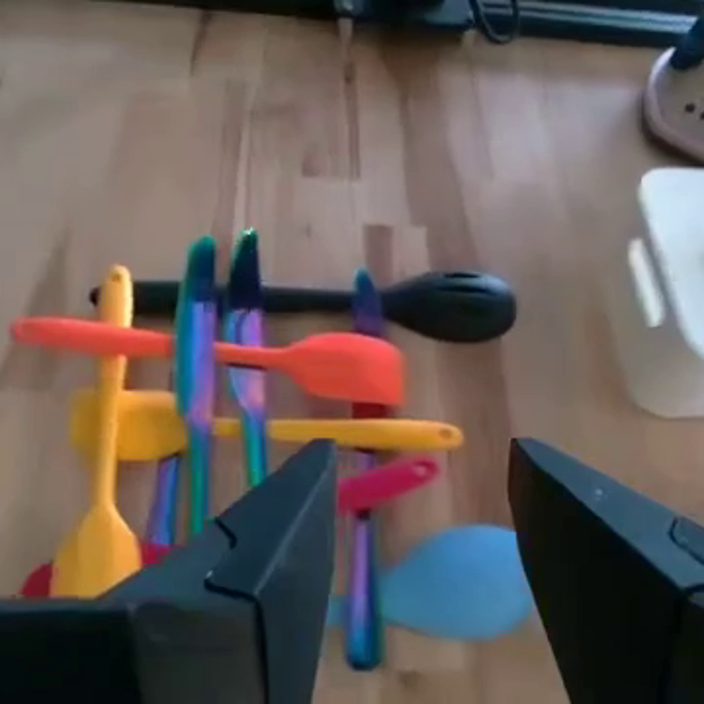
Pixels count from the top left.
Prompt: The yellow spatula at (x=96, y=558) — how much sideways and how much up or down to line up? Round it. Say it as you would aloud.
Response: Left by fourteen centimetres and down by thirteen centimetres

Prompt: Does the slim utensil at (x=245, y=319) lie left or right of the jaws?
Response: Left

Prompt: Is the orange spatula at (x=345, y=364) less than 10 centimetres away from the gripper tips or not?
Response: No

